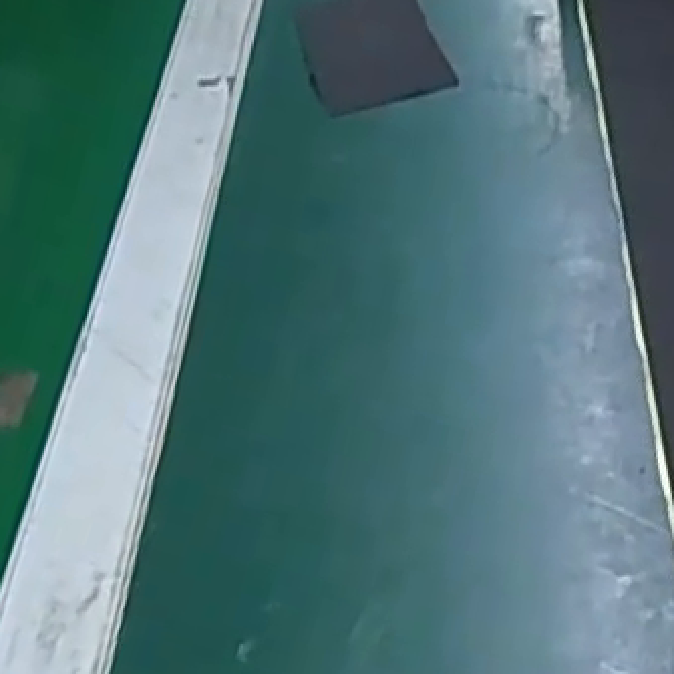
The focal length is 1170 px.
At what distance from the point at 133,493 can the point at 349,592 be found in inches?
3.31

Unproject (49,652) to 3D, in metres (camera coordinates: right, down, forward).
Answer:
(-0.085, 0.093, 0.364)

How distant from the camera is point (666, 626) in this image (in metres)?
0.330

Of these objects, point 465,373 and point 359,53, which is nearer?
point 465,373

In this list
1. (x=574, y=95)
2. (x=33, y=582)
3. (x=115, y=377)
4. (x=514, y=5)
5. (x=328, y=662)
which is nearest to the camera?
(x=328, y=662)

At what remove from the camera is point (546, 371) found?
404 millimetres

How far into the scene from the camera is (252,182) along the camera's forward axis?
49.3 cm

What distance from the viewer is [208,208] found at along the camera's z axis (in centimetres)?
48.9

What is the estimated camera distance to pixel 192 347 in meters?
0.439

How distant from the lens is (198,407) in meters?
0.418

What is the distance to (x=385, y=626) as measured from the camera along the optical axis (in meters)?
0.348

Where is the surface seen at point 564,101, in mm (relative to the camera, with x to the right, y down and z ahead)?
(100, -103, 500)

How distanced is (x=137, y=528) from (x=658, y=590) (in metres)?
0.166

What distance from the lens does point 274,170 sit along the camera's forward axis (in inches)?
19.51

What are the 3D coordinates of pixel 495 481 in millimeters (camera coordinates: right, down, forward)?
(51, 46, 375)

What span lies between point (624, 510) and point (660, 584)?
28 mm

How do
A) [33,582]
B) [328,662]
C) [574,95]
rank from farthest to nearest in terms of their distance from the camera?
[574,95] → [33,582] → [328,662]

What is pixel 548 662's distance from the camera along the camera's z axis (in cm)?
33.1

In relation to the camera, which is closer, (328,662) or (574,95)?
(328,662)

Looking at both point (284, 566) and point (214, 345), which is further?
point (214, 345)

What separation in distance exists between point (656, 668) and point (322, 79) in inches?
12.48

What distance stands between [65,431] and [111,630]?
0.278 feet

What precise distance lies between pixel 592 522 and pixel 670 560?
0.089 ft
